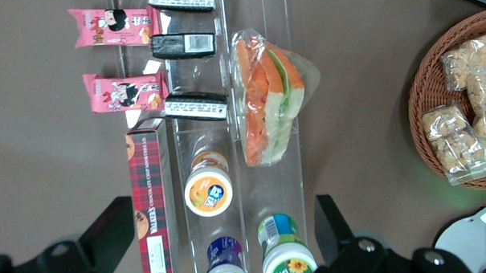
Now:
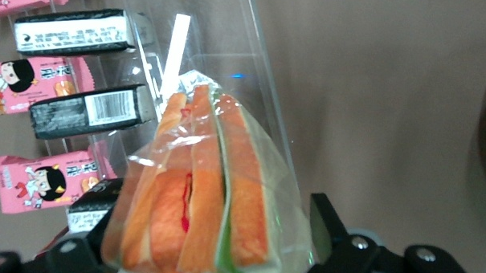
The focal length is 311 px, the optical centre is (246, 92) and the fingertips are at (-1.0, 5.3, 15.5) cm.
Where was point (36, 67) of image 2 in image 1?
[129, 16]
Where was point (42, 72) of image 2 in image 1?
[132, 20]
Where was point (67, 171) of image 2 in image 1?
[140, 87]
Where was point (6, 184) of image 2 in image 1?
[96, 92]
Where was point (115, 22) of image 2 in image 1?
out of view
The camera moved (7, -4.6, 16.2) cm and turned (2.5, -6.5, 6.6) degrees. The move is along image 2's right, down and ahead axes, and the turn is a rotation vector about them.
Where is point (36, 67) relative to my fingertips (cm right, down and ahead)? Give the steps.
In image 1: (129, 16)
Lens distortion: small
With the camera's turn undone = (129, 16) rotated by (-2.5, 6.5, -6.6) degrees = (162, 44)
Shift in x = 162 - 36 = 126 px
Pixels from centre = 162 - 246 = -84 px
Depth = (focal length * move right - pixels from centre * move ahead) / shift = (311 * 7 - (-84) * 16.2) / 126 = (2177 - (-1360.8)) / 126 = 3537.8 / 126 = 28.1 cm
Right of the camera: about -19.2 cm
Down from the camera: about -2.2 cm
Offset = (right, down, depth) - fingertips = (-19.2, -2.2, 28.1) - (-1.0, 5.3, 15.5) = (-18.2, -7.5, 12.6) cm
If I closed now, would that point be between the fingertips? no
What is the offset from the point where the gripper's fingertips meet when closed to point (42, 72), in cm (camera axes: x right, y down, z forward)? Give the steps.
In image 1: (132, 20)
Lens distortion: small
With the camera's turn undone = (132, 20) rotated by (-2.5, 6.5, -6.6) degrees = (165, 47)
Shift in x = 165 - 42 = 123 px
Pixels from centre = 165 - 246 = -81 px
Depth = (focal length * move right - pixels from centre * move ahead) / shift = (311 * 7 - (-81) * 16.2) / 123 = (2177 - (-1312.2)) / 123 = 3489.2 / 123 = 28.4 cm
Right of the camera: about -18.9 cm
Down from the camera: about -1.8 cm
Offset = (right, down, depth) - fingertips = (-18.9, -1.8, 28.4) - (-1.0, 5.3, 15.5) = (-17.9, -7.1, 12.9) cm
If I closed now, would that point be between the fingertips? no
